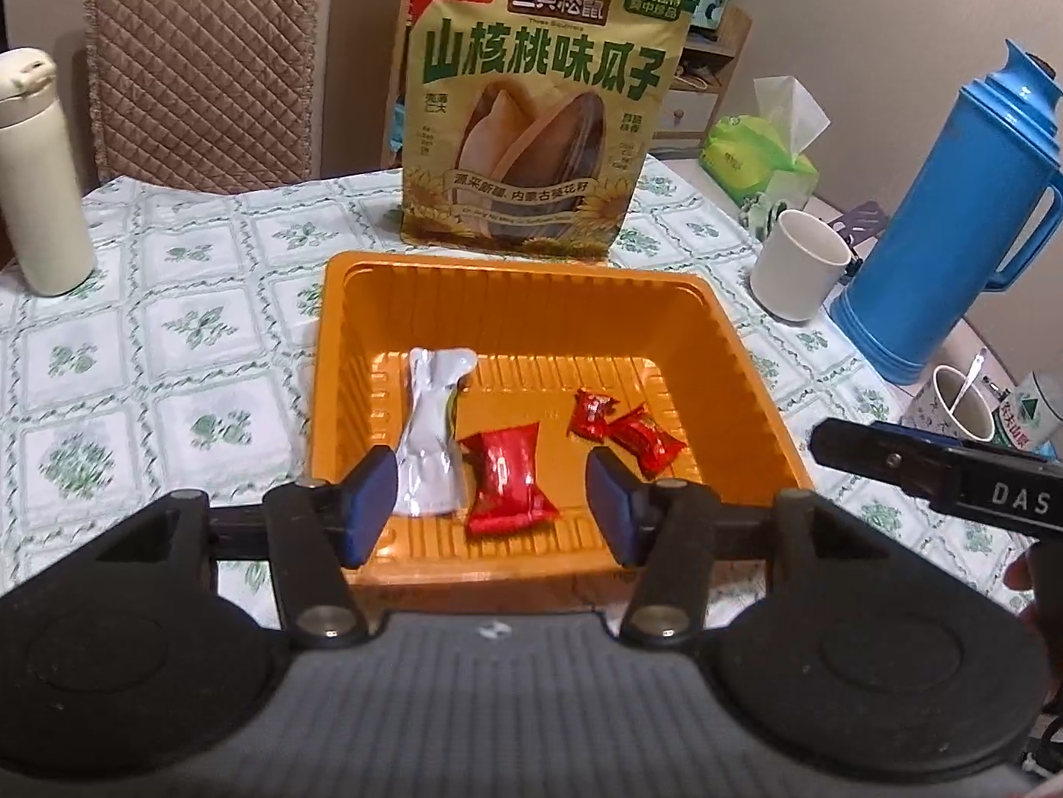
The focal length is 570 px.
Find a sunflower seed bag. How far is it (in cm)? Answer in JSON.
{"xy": [540, 68], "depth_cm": 36.9}
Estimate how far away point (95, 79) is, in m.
0.742
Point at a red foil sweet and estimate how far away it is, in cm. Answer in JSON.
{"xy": [510, 502], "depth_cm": 29.9}
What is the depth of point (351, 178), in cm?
53.7
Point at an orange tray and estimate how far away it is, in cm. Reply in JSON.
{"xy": [549, 330], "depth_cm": 40.5}
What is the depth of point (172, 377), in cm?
33.3
